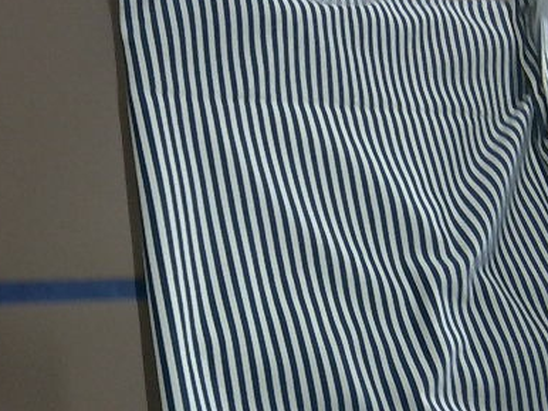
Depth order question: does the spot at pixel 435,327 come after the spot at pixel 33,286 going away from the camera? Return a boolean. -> True
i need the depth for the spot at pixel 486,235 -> Roughly 13.9 in
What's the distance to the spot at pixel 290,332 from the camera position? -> Roughly 11.6 in
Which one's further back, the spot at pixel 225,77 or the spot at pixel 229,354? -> The spot at pixel 225,77
